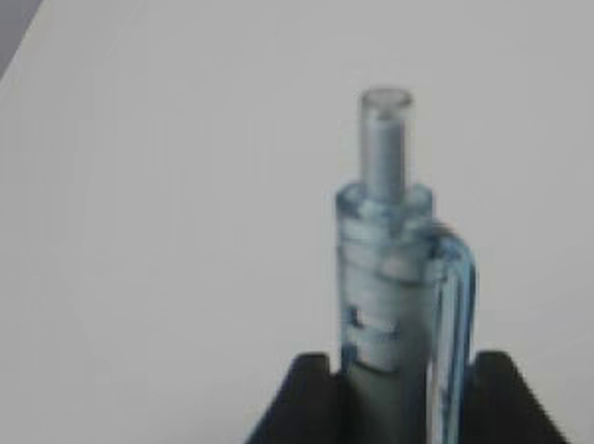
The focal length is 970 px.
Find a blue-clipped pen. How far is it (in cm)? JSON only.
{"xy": [397, 336], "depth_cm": 10.4}
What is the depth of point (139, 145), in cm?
64.5
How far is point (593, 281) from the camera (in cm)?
35.6
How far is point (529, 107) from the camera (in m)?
0.44
